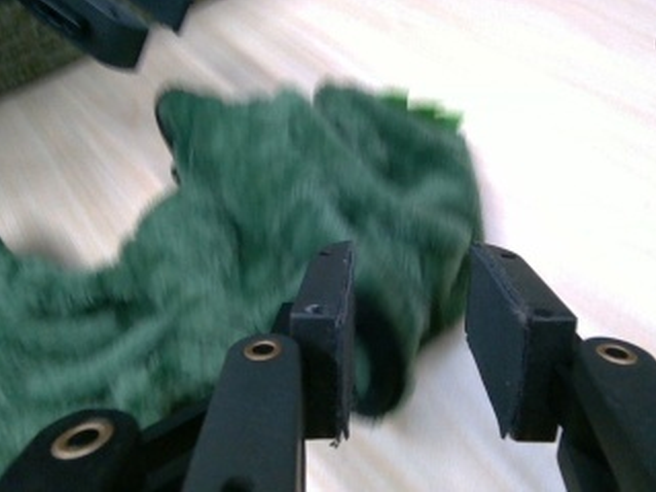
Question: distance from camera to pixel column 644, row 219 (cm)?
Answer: ~19.0 centimetres

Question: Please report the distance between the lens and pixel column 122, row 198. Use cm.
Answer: ~25.3 centimetres

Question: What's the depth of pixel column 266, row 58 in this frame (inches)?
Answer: ~12.1 inches

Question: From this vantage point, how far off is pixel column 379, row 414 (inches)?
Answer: ~5.6 inches

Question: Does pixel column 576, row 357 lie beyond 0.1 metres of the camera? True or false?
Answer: false

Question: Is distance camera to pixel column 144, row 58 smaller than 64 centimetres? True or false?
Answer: true

